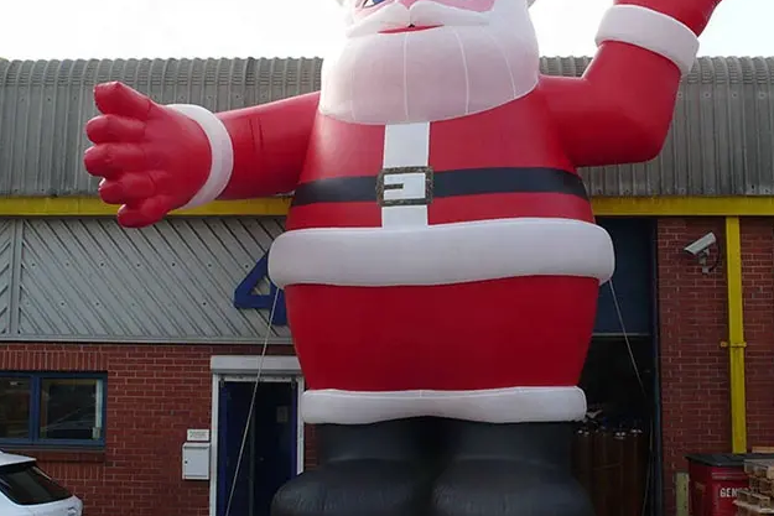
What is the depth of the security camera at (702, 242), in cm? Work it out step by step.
Endpoints: (685, 252), (714, 234)
True span ≈ 30.2 cm
Span in the image = √((714 - 685)² + (252 - 234)²) = 34 px
Focal length ≈ 1070 px
Distance = focal length × true span / span in the image = 1070 × 30.2 / 34 = 950.4 cm
